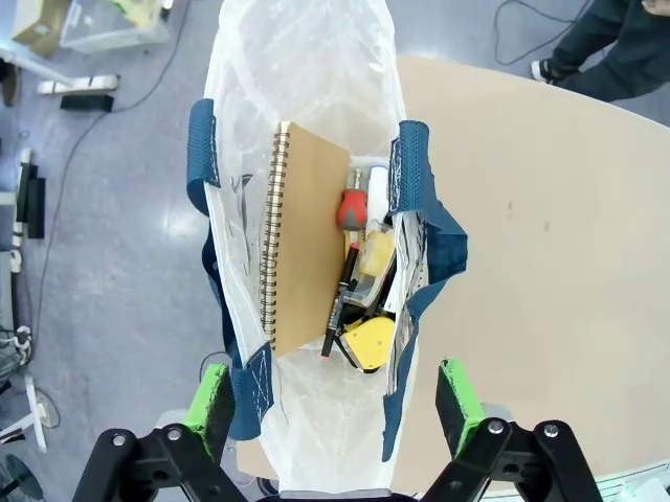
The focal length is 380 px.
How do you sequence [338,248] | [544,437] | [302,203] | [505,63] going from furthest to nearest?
[505,63] > [338,248] > [302,203] > [544,437]

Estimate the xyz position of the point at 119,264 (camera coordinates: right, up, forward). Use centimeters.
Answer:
(-84.0, -3.0, 132.3)

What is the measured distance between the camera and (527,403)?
45.3 cm

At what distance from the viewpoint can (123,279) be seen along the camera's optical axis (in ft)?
4.353

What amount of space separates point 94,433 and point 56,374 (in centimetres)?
33.7

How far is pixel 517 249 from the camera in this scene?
0.436 m

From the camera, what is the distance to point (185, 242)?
1292 mm

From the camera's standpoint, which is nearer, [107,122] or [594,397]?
[594,397]

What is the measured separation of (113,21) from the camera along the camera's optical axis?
1.170 meters

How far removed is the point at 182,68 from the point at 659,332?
158.8 centimetres

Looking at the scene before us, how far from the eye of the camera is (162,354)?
133.8 centimetres

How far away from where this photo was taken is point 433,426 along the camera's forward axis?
46.6cm

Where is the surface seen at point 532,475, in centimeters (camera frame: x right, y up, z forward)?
(5.6, -6.2, 8.4)

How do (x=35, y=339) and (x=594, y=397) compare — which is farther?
(x=35, y=339)

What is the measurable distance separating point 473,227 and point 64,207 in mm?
1604

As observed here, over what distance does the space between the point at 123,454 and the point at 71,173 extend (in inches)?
65.97

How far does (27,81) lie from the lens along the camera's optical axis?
1.297 meters
